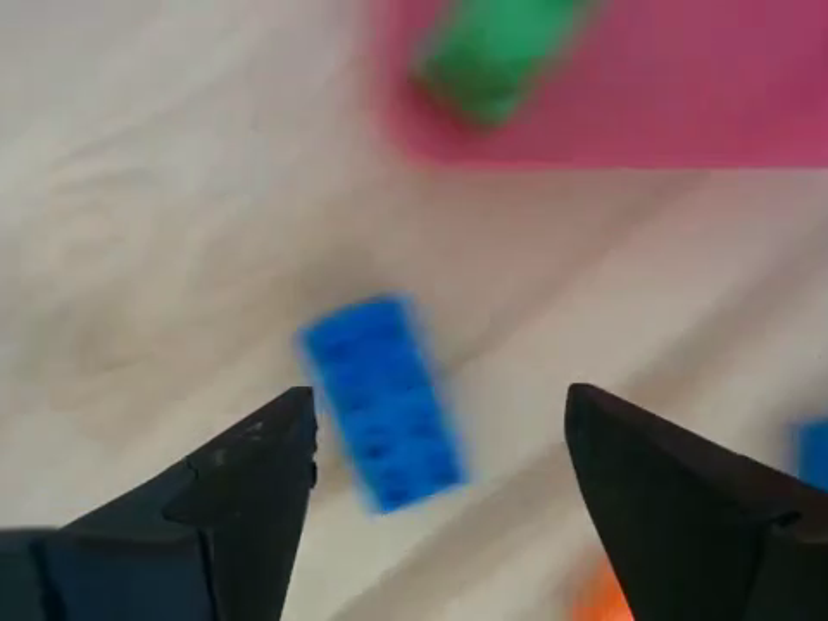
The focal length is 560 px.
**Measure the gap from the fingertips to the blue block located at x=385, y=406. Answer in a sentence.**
The blue block located at x=385, y=406 is 2.6 inches away.

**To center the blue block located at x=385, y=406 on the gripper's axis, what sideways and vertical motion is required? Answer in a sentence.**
The gripper should go 0.4 inches left and 1.2 inches down.

